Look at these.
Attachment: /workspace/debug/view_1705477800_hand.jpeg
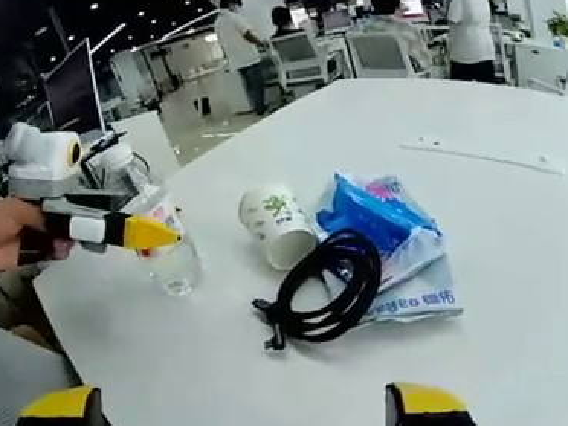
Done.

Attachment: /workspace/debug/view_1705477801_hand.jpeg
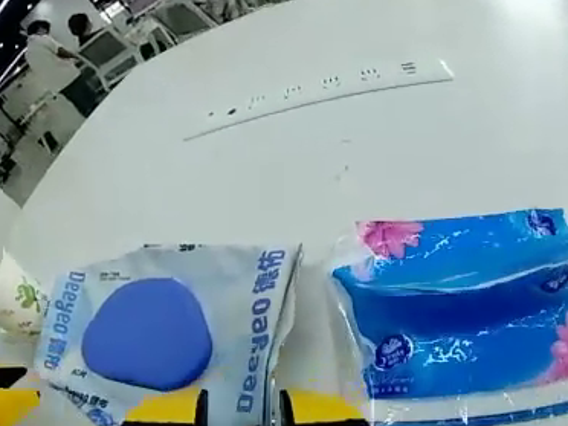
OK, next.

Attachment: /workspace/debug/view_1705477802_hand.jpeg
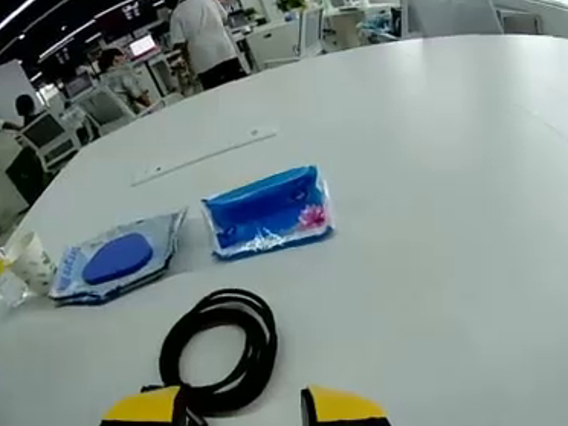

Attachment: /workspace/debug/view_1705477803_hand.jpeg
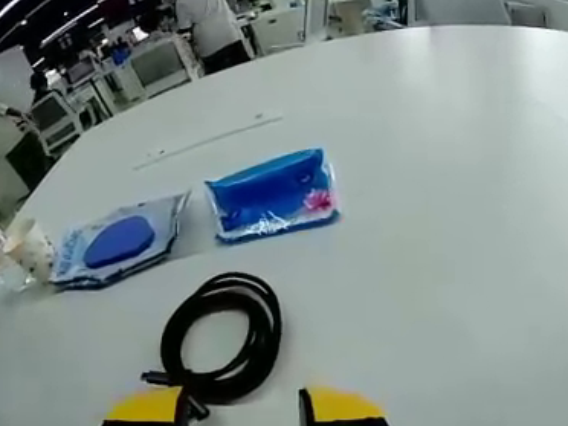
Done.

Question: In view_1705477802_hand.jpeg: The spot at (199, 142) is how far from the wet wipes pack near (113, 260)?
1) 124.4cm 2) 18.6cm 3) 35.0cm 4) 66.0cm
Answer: 3)

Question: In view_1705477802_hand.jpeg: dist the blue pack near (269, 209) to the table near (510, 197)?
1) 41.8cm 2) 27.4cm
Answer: 2)

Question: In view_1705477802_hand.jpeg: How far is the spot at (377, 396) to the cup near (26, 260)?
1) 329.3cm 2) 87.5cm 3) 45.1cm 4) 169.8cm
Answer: 3)

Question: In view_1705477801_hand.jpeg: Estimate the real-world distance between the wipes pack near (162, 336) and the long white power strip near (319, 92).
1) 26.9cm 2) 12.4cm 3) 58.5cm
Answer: 1)

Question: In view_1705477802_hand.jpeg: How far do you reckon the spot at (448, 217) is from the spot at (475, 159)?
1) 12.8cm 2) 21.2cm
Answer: 1)

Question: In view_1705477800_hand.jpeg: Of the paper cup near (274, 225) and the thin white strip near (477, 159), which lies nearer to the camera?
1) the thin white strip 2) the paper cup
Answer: 2)

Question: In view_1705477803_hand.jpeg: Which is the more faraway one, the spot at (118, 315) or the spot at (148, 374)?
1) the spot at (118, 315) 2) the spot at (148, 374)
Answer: 1)

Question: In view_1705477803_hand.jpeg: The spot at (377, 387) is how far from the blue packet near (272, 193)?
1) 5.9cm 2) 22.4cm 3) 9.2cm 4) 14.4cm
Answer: 2)

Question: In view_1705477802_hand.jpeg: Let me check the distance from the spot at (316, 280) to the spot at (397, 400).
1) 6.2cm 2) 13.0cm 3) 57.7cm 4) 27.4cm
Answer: 2)

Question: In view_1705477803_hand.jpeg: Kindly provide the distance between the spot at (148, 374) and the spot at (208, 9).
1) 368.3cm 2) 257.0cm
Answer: 2)

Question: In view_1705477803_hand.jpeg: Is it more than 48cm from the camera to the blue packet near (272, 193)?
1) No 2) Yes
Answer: 1)

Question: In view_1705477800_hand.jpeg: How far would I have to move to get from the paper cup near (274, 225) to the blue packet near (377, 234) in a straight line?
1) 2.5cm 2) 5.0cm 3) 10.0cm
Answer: 3)

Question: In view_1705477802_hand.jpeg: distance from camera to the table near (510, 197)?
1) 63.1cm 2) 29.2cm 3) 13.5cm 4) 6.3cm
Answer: 2)

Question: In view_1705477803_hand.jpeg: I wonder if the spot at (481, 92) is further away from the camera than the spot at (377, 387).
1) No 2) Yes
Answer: 2)

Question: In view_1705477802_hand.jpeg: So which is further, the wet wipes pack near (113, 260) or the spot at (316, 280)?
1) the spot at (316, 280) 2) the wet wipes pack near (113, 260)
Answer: 2)

